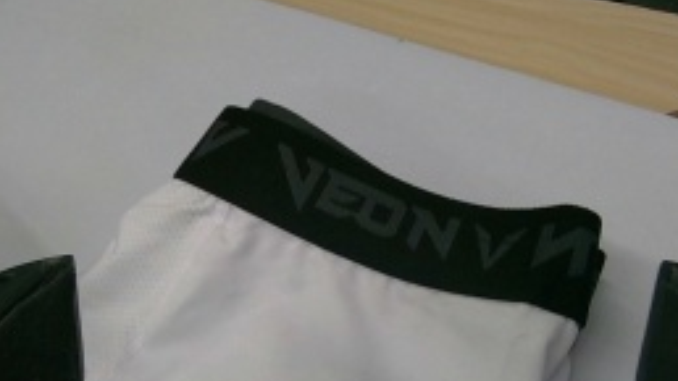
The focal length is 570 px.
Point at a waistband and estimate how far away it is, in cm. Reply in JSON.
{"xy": [521, 256], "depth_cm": 17.3}
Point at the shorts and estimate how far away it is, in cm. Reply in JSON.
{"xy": [335, 316], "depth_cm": 19.2}
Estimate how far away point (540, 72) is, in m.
0.296
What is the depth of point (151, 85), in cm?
33.7
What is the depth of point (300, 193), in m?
0.202
